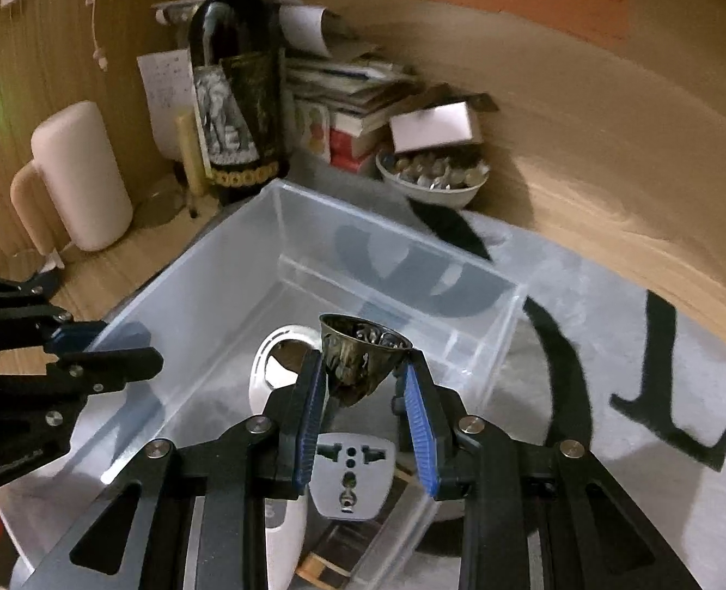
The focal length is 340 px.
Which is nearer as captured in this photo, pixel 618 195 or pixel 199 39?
pixel 199 39

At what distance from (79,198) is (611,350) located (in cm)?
49.4

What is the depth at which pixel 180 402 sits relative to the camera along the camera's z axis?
183mm

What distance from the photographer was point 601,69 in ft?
0.63

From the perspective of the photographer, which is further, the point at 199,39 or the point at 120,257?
the point at 120,257

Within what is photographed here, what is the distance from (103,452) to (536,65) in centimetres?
46.3

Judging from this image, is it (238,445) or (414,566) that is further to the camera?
(414,566)

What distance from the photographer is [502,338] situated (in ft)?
0.46

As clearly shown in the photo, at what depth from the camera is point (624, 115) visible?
206mm

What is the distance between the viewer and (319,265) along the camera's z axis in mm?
233

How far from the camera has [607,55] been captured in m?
0.18

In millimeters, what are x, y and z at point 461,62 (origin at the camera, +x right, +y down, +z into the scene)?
(99, -230, 266)

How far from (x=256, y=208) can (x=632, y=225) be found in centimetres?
35.8

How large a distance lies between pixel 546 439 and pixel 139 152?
0.50m

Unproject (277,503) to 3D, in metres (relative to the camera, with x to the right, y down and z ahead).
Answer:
(-0.040, 0.099, 0.134)

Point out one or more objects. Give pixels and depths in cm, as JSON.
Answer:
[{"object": "small dark embossed metal cup", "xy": [362, 352], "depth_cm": 11.2}]

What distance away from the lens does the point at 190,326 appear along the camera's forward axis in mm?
181

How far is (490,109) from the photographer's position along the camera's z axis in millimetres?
285
